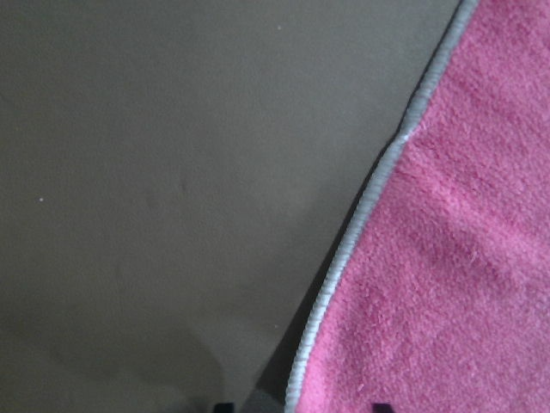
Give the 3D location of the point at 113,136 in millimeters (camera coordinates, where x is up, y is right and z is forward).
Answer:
(27, -60, 149)

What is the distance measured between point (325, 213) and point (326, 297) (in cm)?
3.4

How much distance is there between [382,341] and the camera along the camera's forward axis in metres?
0.167

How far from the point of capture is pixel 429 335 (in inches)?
6.68

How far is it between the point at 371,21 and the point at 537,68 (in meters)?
0.077

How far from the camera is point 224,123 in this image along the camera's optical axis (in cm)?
15.5

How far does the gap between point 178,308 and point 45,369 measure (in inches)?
2.11

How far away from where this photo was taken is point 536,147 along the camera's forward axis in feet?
0.568

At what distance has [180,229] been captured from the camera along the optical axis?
15.4cm

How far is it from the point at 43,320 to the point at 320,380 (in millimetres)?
110

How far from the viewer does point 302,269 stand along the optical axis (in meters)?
0.162

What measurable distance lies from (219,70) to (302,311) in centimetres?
10.1

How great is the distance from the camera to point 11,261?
14.6 cm

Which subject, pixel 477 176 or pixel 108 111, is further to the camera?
pixel 477 176

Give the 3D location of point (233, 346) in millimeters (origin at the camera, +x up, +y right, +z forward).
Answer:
(-55, -17, 160)

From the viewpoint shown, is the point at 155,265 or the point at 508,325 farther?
the point at 508,325

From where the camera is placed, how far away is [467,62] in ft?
0.547

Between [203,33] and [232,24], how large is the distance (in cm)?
1.2

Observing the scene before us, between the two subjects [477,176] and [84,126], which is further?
[477,176]

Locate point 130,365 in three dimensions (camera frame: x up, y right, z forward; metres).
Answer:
(-0.060, -0.056, 0.154)

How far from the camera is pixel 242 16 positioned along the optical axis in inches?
6.04
